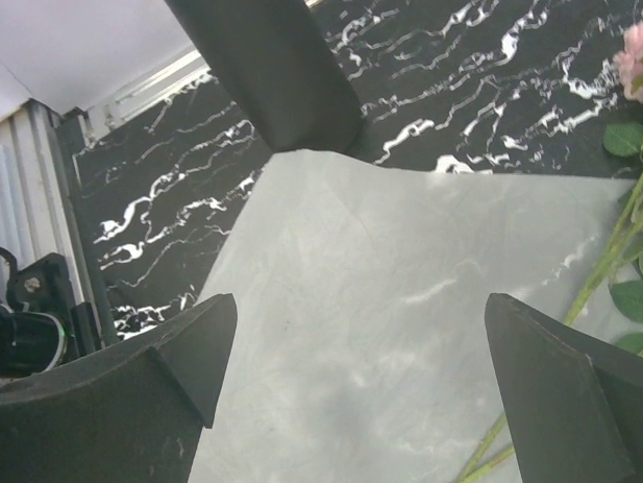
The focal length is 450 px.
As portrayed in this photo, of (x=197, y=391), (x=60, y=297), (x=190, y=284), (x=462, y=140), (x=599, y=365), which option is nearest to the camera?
(x=599, y=365)

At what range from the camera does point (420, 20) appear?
0.46 m

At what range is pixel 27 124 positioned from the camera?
612mm

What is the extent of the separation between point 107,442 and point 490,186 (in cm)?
35.9

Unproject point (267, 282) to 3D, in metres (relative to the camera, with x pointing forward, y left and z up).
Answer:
(0.396, 0.046, -0.035)

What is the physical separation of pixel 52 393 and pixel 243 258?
336 mm

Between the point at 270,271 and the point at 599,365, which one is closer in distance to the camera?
the point at 599,365

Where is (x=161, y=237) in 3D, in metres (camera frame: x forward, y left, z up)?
(0.484, 0.164, 0.004)

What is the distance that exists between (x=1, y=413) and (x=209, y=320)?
2.80 inches

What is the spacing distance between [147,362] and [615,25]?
1.546 ft

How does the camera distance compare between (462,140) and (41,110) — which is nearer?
(462,140)

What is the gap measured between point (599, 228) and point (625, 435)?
0.33 meters

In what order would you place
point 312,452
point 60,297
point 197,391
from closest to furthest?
point 197,391
point 312,452
point 60,297

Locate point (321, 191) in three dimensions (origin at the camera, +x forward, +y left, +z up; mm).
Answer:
(381, -1, 42)

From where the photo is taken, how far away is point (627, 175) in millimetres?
344

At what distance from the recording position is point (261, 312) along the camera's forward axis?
0.40 metres

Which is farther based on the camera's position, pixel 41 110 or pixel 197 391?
pixel 41 110

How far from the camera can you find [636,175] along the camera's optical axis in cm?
34.2

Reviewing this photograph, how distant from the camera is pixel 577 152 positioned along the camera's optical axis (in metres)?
0.36

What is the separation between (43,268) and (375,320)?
0.37m

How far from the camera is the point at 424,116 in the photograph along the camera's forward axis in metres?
0.42

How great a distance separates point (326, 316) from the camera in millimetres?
385

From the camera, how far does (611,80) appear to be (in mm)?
370
